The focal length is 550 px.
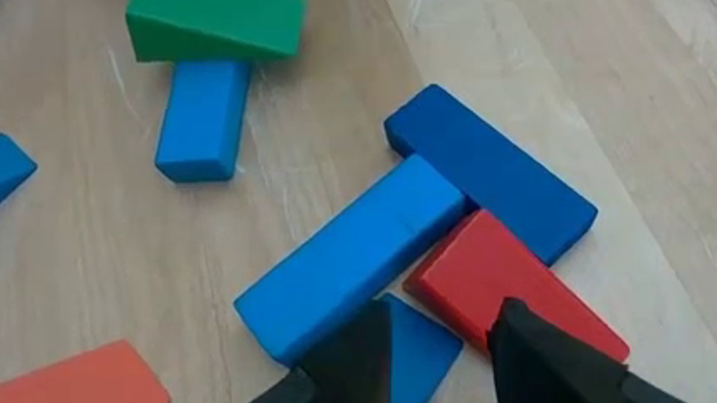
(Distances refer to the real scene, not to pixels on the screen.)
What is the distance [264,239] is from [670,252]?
13.2 cm

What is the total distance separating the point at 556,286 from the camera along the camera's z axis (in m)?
0.149

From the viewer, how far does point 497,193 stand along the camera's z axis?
0.543 ft

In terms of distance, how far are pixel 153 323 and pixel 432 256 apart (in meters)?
0.096

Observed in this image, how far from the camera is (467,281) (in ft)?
0.482

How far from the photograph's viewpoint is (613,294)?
0.518 feet

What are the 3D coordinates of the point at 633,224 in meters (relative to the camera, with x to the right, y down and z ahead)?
(0.088, 0.007, 0.167)

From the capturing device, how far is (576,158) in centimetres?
18.1

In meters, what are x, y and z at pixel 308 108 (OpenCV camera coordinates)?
(-0.019, -0.035, 0.212)

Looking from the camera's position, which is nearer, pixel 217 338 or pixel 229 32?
pixel 217 338

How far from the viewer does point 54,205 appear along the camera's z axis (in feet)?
0.702

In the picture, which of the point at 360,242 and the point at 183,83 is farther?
the point at 183,83

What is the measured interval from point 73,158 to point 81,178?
1.2cm

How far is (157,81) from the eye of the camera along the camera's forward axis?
0.768ft

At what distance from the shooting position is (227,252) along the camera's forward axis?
19.0 centimetres

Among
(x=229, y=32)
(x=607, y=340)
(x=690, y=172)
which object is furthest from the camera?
(x=229, y=32)

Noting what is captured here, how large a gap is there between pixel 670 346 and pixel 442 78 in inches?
4.76

